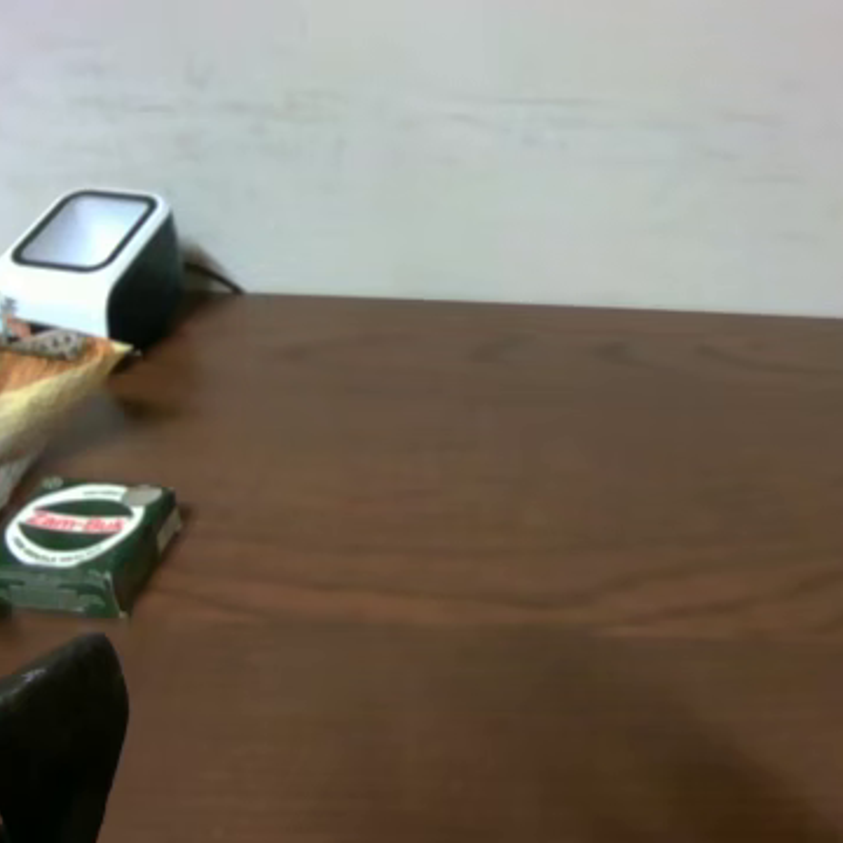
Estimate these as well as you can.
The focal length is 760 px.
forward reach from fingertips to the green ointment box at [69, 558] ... 18.8 centimetres
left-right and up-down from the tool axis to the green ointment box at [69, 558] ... Left by 17.7 centimetres; down by 11.2 centimetres
